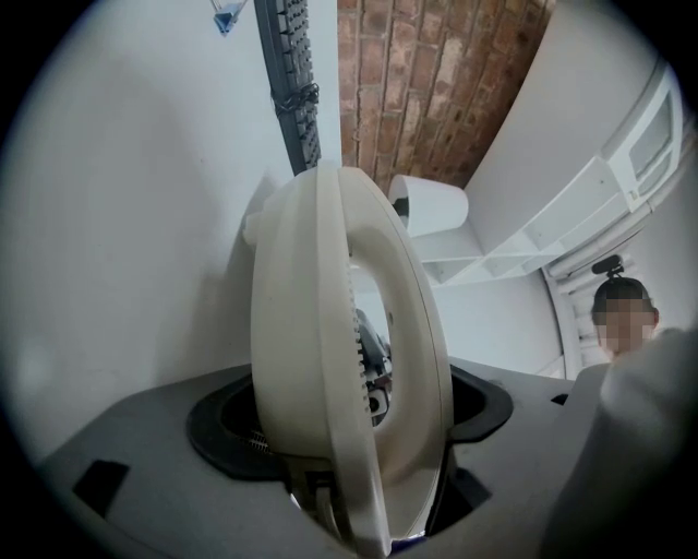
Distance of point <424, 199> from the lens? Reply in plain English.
About 32.1 cm.
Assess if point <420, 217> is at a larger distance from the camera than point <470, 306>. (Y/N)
N
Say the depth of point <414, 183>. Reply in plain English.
About 31.9 cm from the camera.
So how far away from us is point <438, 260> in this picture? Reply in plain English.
It's roughly 44.4 cm from the lens.
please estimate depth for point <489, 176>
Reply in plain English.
Estimated at 36.1 cm.
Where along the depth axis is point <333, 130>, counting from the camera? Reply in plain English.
Close to 28.8 cm.
